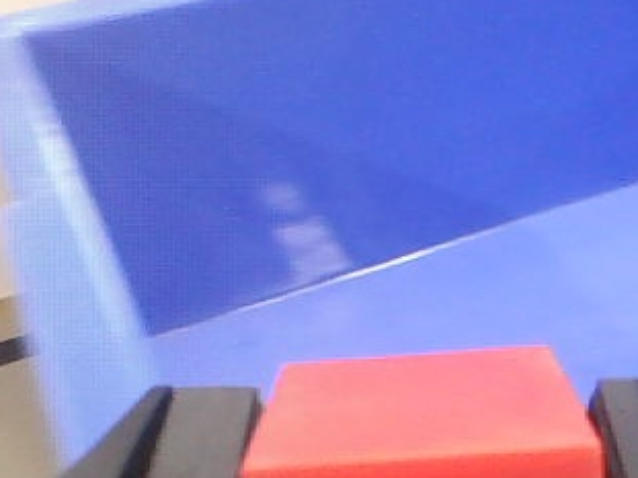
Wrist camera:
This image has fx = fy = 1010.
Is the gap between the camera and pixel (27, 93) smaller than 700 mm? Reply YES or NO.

YES

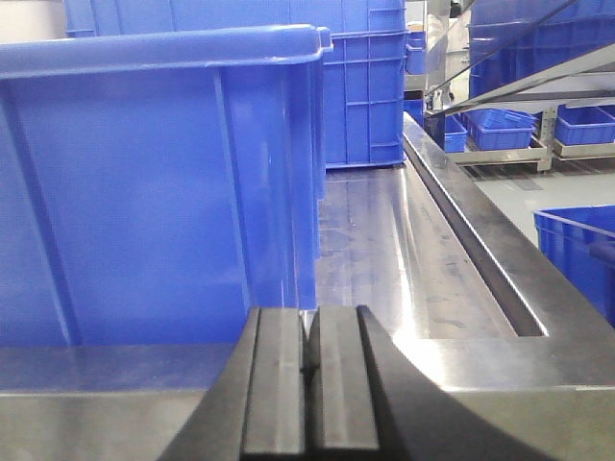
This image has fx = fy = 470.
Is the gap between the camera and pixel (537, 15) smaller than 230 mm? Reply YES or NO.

NO

